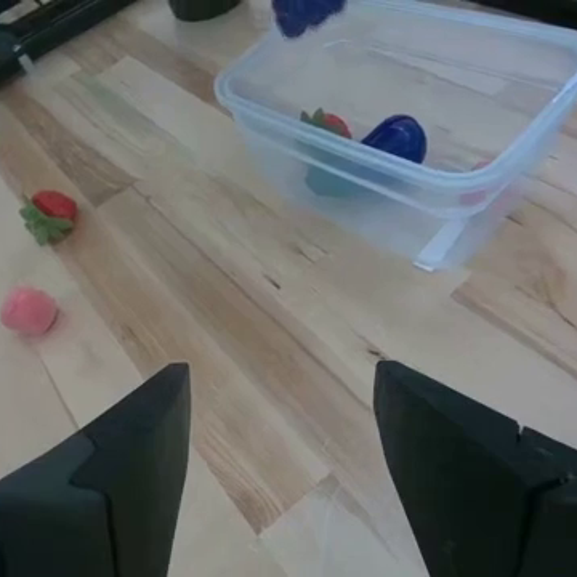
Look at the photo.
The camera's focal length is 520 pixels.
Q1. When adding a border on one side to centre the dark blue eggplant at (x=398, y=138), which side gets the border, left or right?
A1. Right

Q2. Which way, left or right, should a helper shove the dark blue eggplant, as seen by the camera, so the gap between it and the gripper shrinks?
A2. Left

